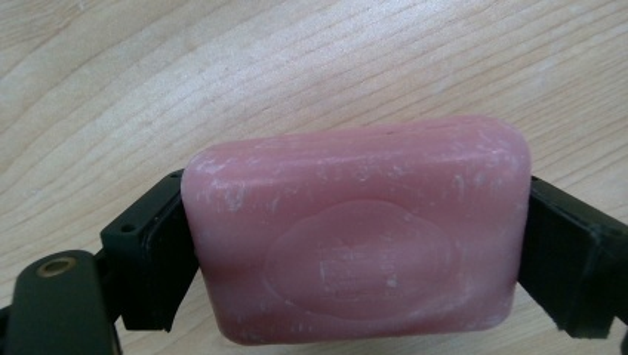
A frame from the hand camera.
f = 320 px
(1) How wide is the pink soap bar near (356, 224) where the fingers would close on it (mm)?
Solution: 52mm.
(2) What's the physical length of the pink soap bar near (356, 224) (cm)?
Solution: 7.6cm.
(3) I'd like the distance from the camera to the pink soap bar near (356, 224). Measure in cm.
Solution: 7.0cm.
